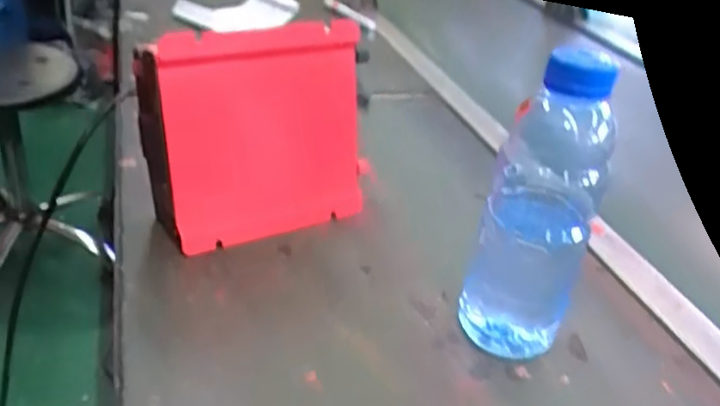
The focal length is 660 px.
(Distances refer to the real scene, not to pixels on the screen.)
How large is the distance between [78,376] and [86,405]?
59mm

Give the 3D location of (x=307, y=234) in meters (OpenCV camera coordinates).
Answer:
(-0.045, 0.027, 0.567)

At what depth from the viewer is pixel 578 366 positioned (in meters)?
0.465

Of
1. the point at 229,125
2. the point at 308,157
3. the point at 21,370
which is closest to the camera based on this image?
the point at 229,125

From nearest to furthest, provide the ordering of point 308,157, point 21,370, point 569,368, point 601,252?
point 569,368, point 601,252, point 308,157, point 21,370

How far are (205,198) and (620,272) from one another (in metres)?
0.465

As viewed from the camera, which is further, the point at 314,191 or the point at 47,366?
the point at 47,366

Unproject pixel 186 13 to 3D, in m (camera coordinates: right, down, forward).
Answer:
(-0.243, -0.265, 0.924)

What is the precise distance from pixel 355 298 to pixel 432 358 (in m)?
0.079

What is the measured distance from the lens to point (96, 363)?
1308mm

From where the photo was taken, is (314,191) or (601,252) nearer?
(601,252)

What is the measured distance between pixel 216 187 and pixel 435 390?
0.424 metres

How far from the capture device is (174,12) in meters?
0.927

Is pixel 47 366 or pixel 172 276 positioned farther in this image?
pixel 47 366

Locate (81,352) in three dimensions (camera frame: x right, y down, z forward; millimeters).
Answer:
(-554, 296, 1313)

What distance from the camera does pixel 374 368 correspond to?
1.439ft

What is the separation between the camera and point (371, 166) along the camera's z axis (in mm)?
613

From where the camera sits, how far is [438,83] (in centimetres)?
113.6

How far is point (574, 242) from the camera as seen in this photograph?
418mm

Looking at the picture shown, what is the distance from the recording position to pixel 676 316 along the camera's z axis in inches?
19.79

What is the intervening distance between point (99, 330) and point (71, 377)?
0.100 metres

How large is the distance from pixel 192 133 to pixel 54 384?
2.988ft

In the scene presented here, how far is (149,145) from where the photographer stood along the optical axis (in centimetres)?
52.4
